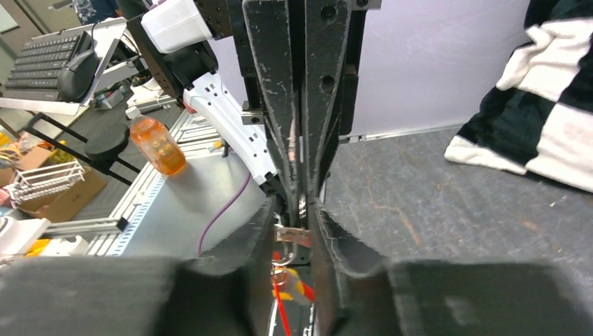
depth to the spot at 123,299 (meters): 0.031
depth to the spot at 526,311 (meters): 0.030
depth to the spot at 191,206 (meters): 0.732
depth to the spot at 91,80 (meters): 0.509
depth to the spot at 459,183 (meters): 0.559
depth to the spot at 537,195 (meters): 0.495
